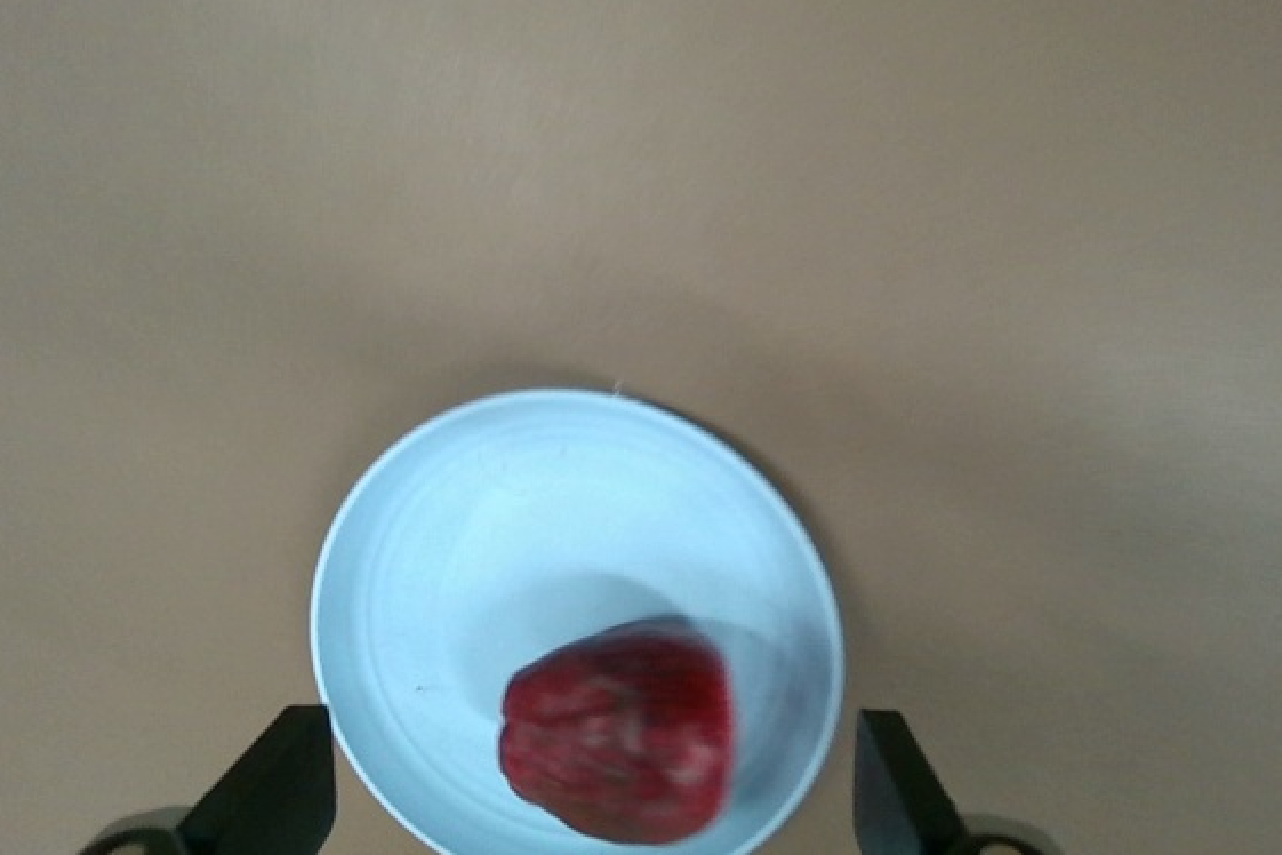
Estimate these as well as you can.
Determine the physical width of the apple.
=> About 81 mm.
Which object has the greater depth, the apple or the plate?
=> It would be the plate.
Compute the norm of the vector from the plate located at column 483, row 531 to the apple located at column 620, row 732.
=> That's roughly 95 mm.
